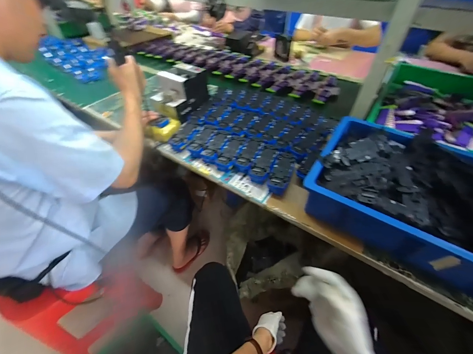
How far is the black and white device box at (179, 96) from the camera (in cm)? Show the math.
Edges: (150, 97), (209, 97)
Actual span ≈ 21.8 cm
Apparent span = 209 − 150 = 59 px
Focal length ≈ 220 px
Depth = focal length × actual span ÷ apparent span = 220 × 21.8 ÷ 59 = 81.3 cm
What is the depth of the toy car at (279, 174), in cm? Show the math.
Edges: (290, 153), (272, 194)
Actual span ≈ 12.0 cm
Apparent span = √((290 − 272)² + (194 − 153)²) = 45 px
Depth = focal length × actual span ÷ apparent span = 220 × 12.0 ÷ 45 = 58.7 cm
